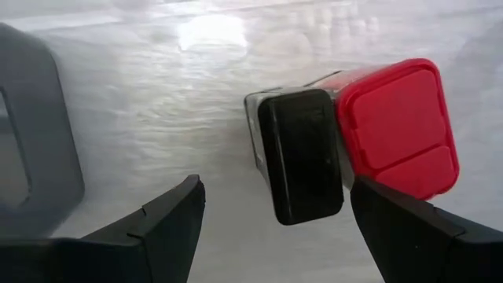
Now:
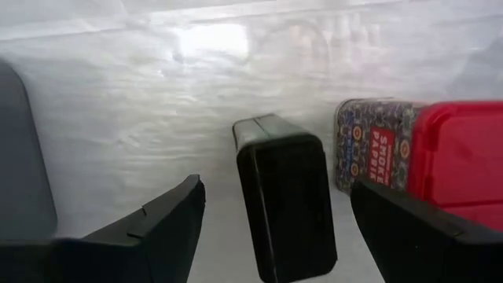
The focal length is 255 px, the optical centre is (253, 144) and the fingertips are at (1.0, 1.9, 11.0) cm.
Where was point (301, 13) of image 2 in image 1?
[298, 5]
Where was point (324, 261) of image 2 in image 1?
[333, 203]
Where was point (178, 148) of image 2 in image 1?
[193, 119]
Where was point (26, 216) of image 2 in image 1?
[58, 184]
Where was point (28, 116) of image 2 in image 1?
[59, 93]
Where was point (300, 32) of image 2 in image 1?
[299, 20]
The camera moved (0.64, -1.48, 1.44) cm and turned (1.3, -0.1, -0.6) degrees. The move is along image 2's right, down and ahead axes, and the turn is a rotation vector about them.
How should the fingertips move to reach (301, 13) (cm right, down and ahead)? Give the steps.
Match in image 1: (298, 5)
Lens distortion: small
Corrected for the turn = (298, 5) rotated by (-1.3, 0.1, 0.6) degrees = (299, 13)
Shift in x = 299 - 301 = -2 px, too small to triangulate
Depth ≈ 13.9 cm
Right of the camera = (x - centre x) × depth / focal length = (301 - 253) × 13.9 / 255 = 2.6 cm
Down from the camera = (y - centre y) × depth / focal length = (13 - 144) × 13.9 / 255 = -7.1 cm
Offset = (right, down, depth) - fingertips = (2.6, -7.1, 13.9) - (1.0, 1.9, 11.0) = (1.6, -9.0, 2.9) cm
Would the fingertips close on that exact spot? no
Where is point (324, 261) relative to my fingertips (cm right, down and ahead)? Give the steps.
Match in image 1: (333, 203)
Lens distortion: small
Corrected for the turn = (333, 203) rotated by (-1.3, 0.1, 0.6) degrees = (333, 210)
Shift in y = 210 - 261 = -51 px
Pixels from centre = 210 - 144 = 66 px
Depth = (focal length × move down - pixels from centre × move ahead) / shift = (255 × (-1.48) - 66 × 1.44) / (-51) = (-377.4 - 95.04) / (-51) = -472.44 / (-51) = 9.3 cm
Right of the camera = (x - centre x) × depth / focal length = (324 - 253) × 9.3 / 255 = 2.6 cm
Down from the camera = (y - centre y) × depth / focal length = (261 - 144) × 9.3 / 255 = 4.3 cm
Offset = (right, down, depth) - fingertips = (2.6, 4.3, 9.3) - (1.0, 1.9, 11.0) = (1.6, 2.4, -1.7) cm
Would the fingertips close on that exact spot? maybe
